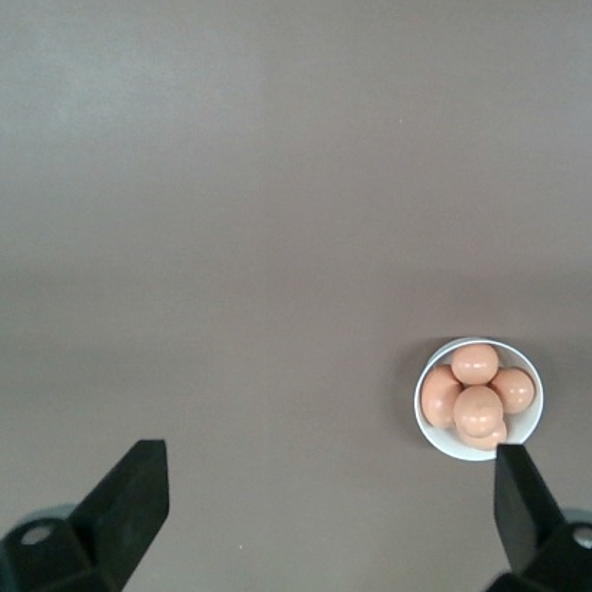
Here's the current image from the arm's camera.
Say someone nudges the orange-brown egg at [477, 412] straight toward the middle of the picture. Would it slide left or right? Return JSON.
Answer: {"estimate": "left"}
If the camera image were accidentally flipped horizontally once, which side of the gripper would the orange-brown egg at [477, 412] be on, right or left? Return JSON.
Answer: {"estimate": "left"}
